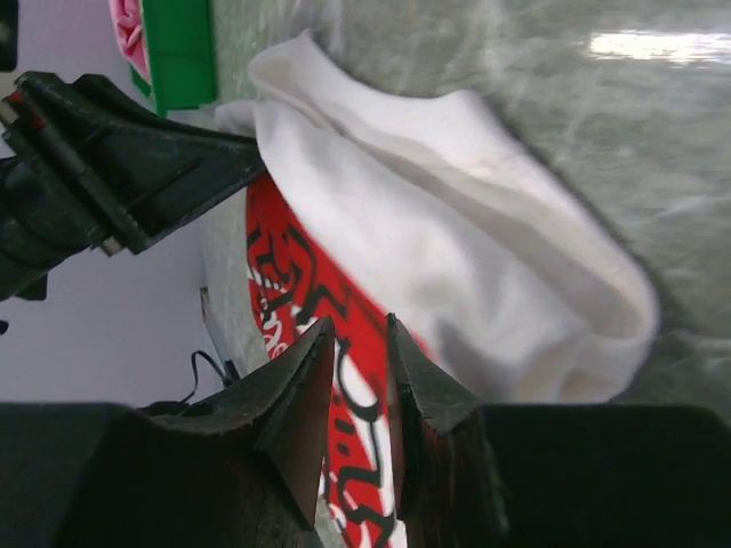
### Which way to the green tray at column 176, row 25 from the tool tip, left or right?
left

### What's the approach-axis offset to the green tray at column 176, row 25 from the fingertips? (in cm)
37.3 cm

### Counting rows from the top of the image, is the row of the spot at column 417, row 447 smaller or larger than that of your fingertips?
larger

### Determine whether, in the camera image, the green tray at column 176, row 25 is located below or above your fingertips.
above

